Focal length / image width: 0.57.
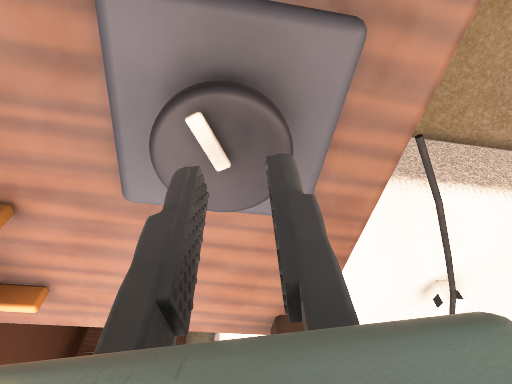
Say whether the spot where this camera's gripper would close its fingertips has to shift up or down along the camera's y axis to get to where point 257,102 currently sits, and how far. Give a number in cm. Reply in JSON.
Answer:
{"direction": "up", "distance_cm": 2.2}

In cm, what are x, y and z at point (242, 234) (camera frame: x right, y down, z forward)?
(-1.1, 3.3, 23.3)

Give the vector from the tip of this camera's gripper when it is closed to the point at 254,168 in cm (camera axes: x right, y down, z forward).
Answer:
(0.8, 0.4, 1.3)

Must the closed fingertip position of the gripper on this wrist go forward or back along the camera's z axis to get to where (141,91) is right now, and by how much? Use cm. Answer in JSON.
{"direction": "forward", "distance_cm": 2.1}

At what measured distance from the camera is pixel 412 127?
18.3cm

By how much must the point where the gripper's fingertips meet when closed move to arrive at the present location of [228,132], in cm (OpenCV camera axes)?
(-0.4, -1.1, 0.1)

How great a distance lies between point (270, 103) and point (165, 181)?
64 millimetres

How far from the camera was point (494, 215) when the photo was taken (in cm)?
86.8

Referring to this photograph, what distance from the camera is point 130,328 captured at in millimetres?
61

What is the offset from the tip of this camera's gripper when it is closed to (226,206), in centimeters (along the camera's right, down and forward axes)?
(-0.7, 2.4, 2.7)

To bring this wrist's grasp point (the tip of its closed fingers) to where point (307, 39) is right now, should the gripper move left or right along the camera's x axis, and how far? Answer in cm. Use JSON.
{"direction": "right", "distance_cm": 3.3}

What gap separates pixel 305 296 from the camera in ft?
0.202

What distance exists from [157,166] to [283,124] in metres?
0.064

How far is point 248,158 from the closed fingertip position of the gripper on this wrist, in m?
0.011

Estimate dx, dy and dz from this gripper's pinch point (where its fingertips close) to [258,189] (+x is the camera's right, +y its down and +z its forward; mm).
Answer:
(10, 15, 21)

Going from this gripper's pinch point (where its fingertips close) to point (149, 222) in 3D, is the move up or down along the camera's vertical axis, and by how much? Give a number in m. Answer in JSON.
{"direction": "down", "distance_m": 0.025}

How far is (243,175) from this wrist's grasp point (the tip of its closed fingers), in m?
0.017

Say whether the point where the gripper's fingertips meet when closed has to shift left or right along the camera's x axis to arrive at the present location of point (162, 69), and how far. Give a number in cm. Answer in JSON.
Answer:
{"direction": "left", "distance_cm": 3.8}

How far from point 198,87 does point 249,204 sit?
6.5 cm

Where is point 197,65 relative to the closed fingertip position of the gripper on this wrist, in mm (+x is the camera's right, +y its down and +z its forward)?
(-20, -47, 14)
